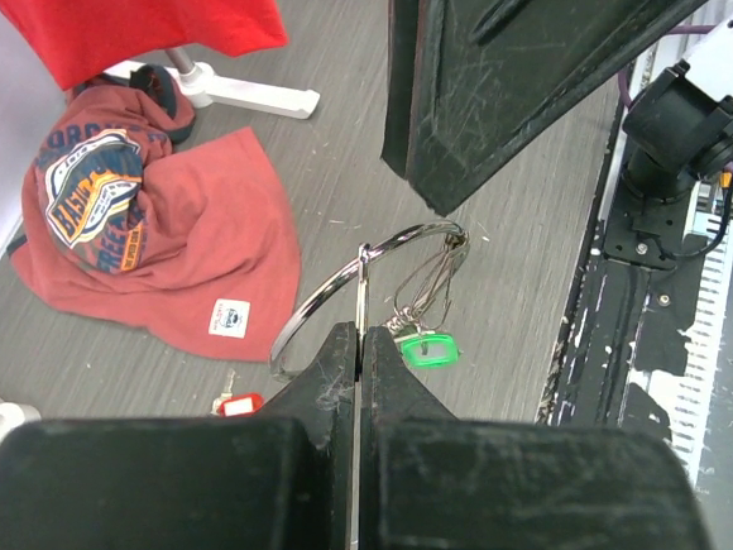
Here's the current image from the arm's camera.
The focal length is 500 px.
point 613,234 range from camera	50.3 cm.
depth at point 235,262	55.8 cm.
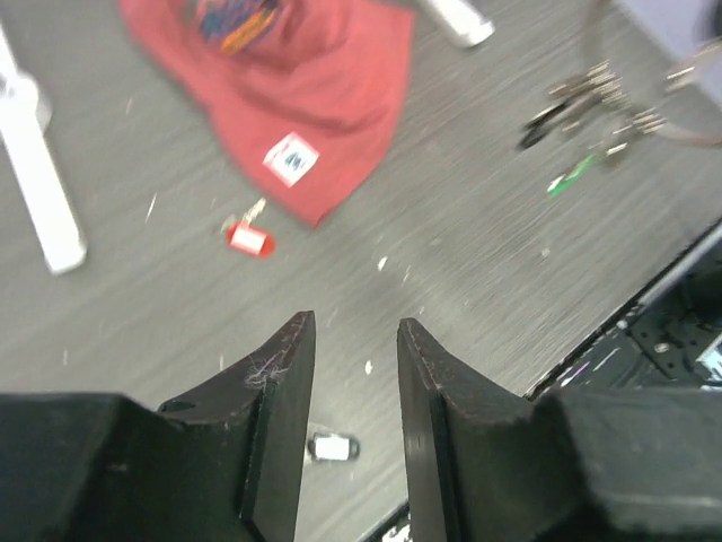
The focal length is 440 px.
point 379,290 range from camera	44.9 cm.
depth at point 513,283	46.9 cm.
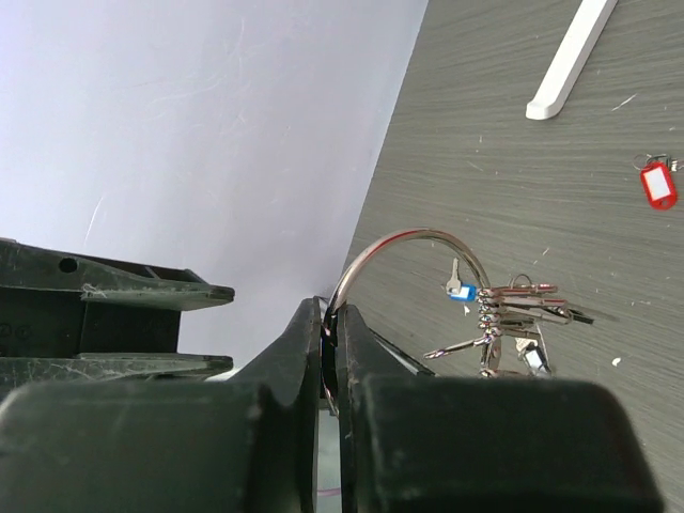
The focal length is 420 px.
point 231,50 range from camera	69.1 cm.
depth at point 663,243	38.3 cm.
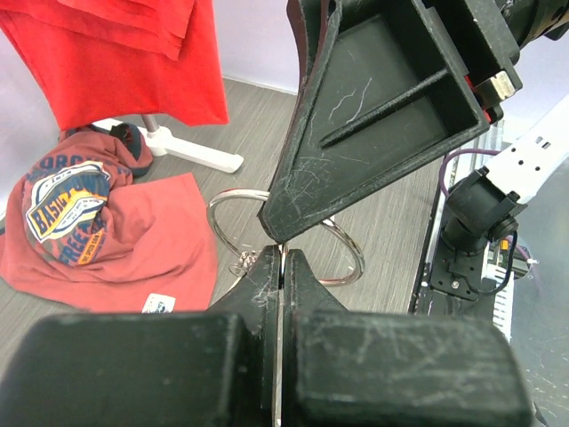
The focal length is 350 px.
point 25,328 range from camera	50.7 cm.
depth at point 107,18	42.4 cm.
